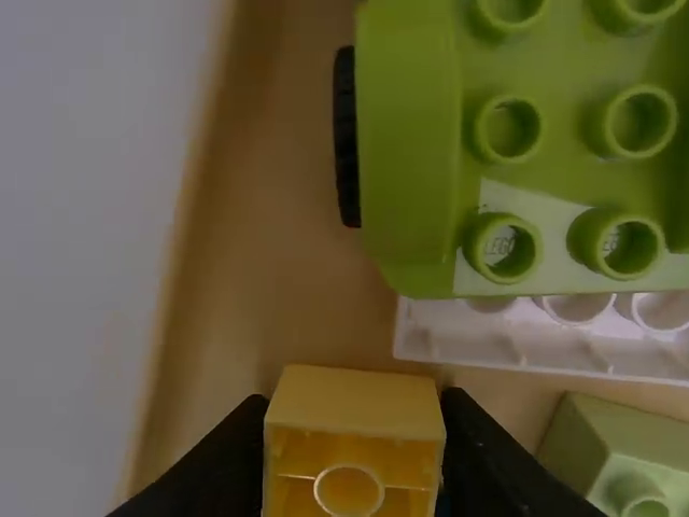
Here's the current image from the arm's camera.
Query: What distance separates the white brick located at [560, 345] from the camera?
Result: 9.3 cm.
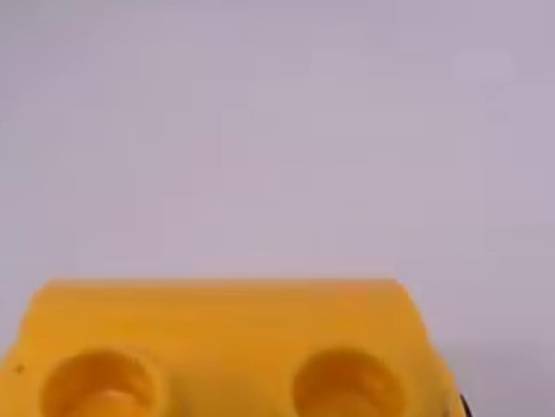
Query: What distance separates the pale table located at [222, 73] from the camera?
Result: 16.3 cm.
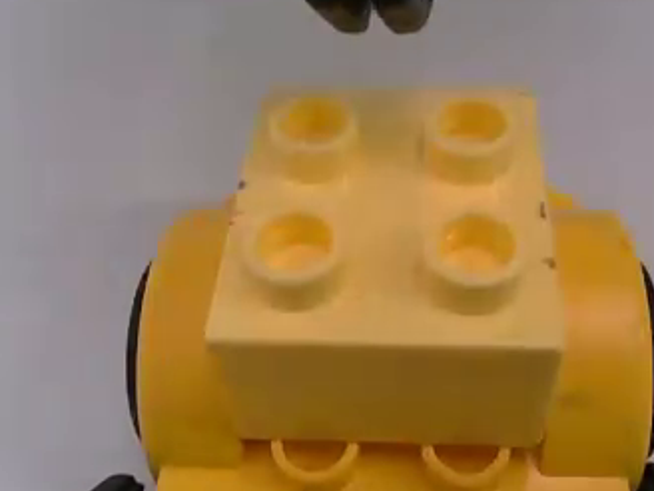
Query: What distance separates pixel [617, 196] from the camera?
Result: 12.8 cm.
